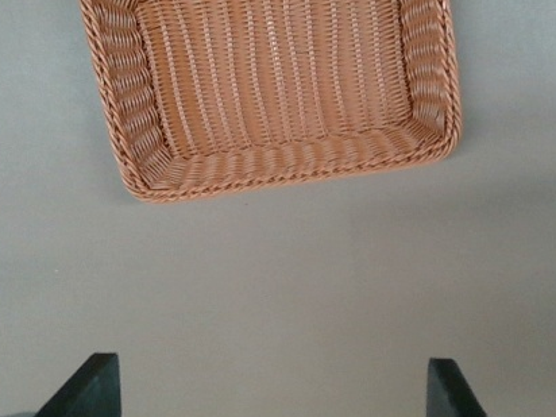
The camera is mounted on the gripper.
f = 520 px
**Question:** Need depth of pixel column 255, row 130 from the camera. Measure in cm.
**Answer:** Measured from the camera, pixel column 255, row 130 is 57.3 centimeters away.

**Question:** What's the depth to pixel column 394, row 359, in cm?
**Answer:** Judging by eye, pixel column 394, row 359 is 63.6 centimeters from the camera.

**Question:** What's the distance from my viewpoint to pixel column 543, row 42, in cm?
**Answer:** Seen from the camera, pixel column 543, row 42 lies at a depth of 53.9 centimeters.

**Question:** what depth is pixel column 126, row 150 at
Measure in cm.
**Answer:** Pixel column 126, row 150 is at a depth of 52.7 centimeters.

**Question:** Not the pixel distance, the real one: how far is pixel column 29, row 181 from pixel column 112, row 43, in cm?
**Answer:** The estimated distance from pixel column 112, row 43 to pixel column 29, row 181 is 19.6 centimeters.

